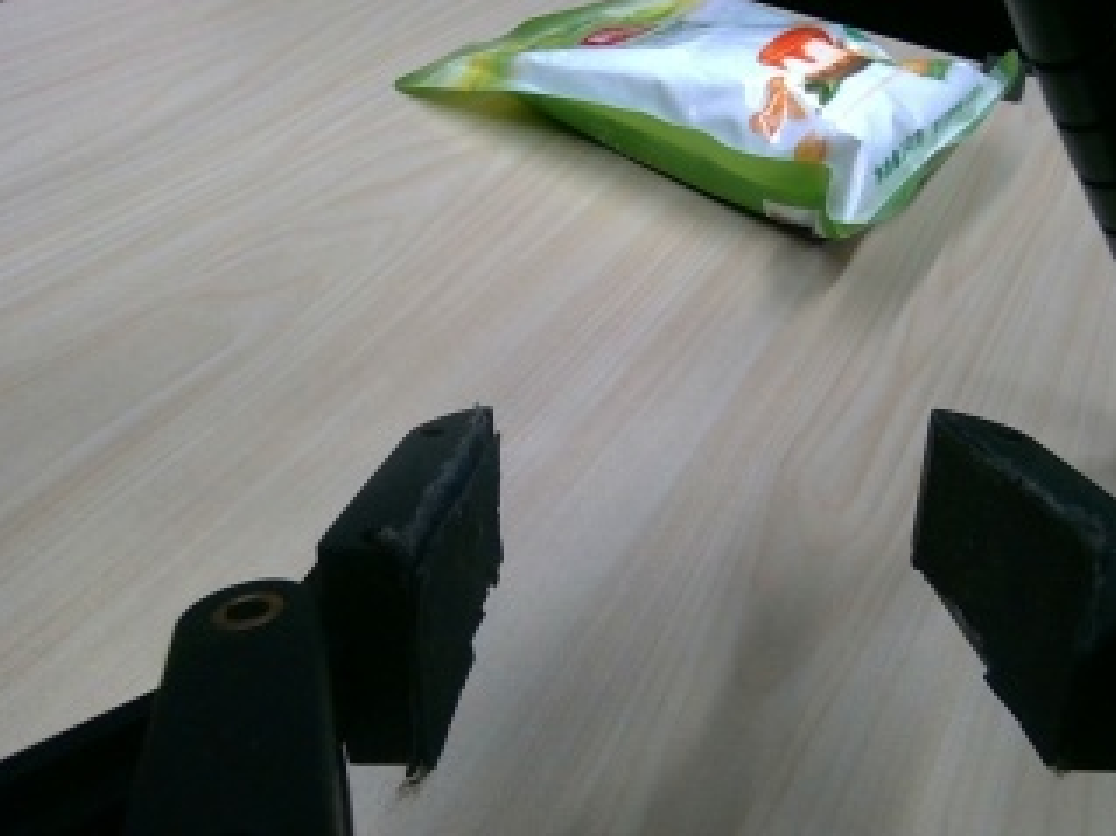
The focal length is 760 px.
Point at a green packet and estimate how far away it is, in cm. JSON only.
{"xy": [750, 96], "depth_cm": 24.2}
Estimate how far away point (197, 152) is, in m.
0.267
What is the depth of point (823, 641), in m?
0.157
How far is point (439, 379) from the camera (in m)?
0.201
